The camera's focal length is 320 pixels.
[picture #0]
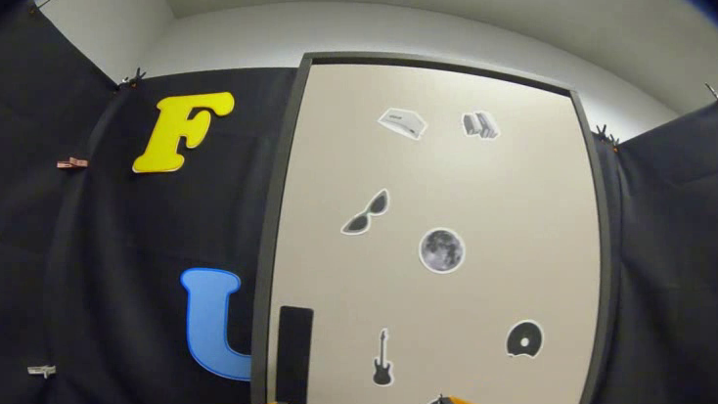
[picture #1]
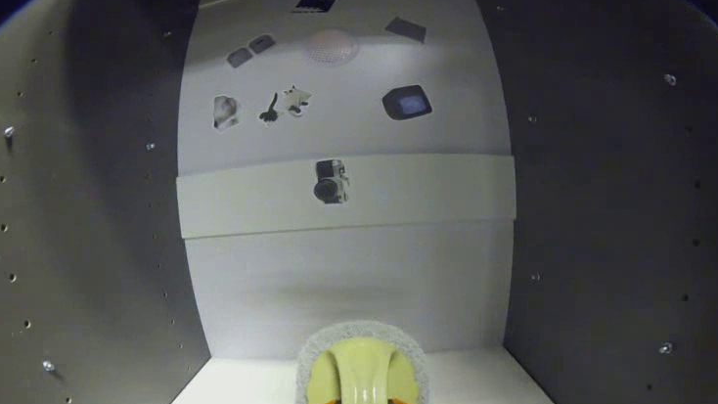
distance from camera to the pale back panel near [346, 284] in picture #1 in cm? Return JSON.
{"result_cm": 31}
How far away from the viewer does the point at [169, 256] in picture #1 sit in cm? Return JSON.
{"result_cm": 29}
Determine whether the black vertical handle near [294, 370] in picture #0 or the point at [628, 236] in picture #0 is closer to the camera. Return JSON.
{"result": "black vertical handle near [294, 370] in picture #0"}
